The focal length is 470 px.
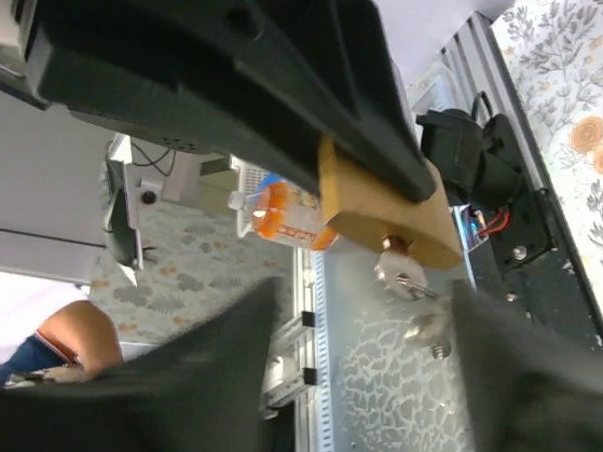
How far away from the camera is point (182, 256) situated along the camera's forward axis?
2.337 m

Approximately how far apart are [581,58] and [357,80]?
0.445 m

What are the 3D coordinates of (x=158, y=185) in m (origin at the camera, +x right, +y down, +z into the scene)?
(-0.228, -0.066, 0.794)

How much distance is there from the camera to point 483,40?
2.073 ft

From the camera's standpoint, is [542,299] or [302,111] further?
[542,299]

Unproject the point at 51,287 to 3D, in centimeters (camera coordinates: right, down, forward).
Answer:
(-110.9, 27.6, 226.2)

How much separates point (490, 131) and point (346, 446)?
492mm

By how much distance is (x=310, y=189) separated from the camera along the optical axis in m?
0.161

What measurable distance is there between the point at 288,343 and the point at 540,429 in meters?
0.872

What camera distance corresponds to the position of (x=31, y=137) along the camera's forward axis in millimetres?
2244

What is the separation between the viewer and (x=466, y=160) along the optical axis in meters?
0.445

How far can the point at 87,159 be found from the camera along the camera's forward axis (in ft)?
7.530

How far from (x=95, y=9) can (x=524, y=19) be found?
59.0 cm

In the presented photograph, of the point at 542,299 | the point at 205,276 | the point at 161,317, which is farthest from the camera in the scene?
the point at 205,276

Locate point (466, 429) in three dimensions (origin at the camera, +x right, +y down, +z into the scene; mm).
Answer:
(182, 225, 492)

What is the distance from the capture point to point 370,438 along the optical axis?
25.18 inches

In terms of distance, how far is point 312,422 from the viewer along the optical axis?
788 mm

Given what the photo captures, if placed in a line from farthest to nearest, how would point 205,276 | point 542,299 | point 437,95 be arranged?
point 205,276 → point 437,95 → point 542,299

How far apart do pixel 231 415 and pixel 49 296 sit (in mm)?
2448

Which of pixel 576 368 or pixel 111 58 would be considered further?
pixel 111 58

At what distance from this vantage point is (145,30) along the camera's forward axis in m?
0.147

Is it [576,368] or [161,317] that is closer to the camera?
[576,368]

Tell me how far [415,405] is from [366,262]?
254 mm
